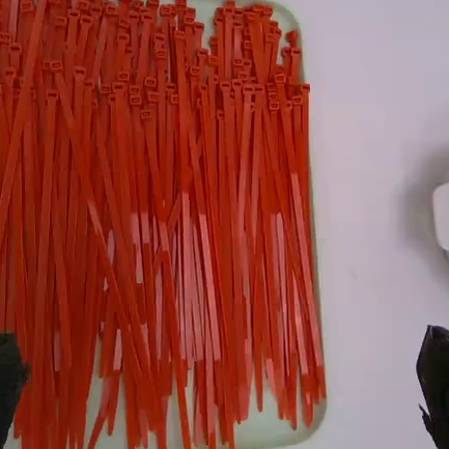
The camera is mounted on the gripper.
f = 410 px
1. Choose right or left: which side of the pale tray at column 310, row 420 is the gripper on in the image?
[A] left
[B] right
[A]
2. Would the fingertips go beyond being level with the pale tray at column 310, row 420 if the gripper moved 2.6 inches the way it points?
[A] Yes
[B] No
[B]
